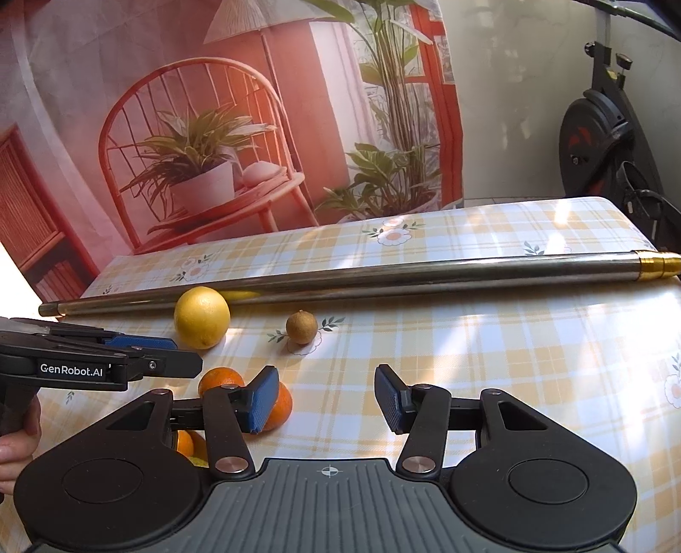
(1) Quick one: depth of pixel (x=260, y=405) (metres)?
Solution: About 0.102m from the camera.
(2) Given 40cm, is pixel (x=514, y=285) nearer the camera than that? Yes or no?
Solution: yes
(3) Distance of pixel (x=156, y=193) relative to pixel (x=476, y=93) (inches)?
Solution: About 45.0in apart.
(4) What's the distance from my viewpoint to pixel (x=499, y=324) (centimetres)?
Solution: Somewhere near 22.6cm.
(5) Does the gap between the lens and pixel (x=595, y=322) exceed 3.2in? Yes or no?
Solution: yes
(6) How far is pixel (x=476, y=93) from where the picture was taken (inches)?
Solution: Around 36.7in.
